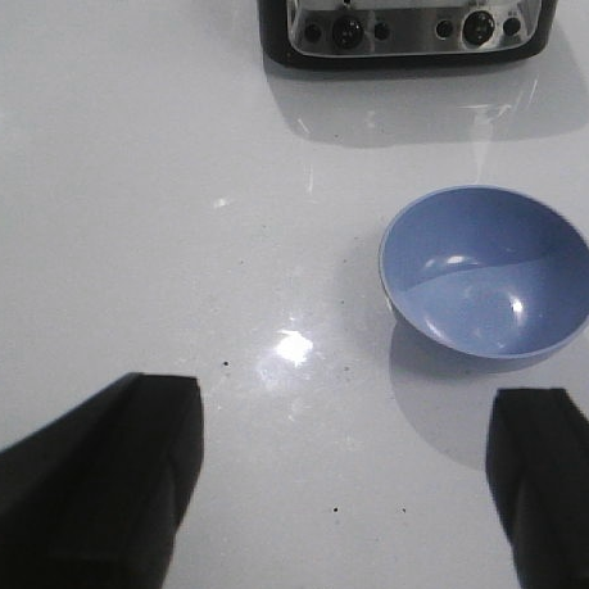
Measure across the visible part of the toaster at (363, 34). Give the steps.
Physical span ≈ 25.8 cm
Edge pixels: (261, 34), (548, 34)
Apparent span = 548 − 261 = 287 px
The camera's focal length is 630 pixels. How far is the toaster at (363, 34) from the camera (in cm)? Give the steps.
Depth = focal length × physical span / apparent span = 630 × 25.8 / 287 = 56.6 cm
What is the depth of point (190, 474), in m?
0.105
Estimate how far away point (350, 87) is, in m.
0.583
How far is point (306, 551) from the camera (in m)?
0.340
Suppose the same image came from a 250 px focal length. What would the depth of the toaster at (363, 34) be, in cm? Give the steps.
Depth = focal length × physical span / apparent span = 250 × 25.8 / 287 = 22.5 cm
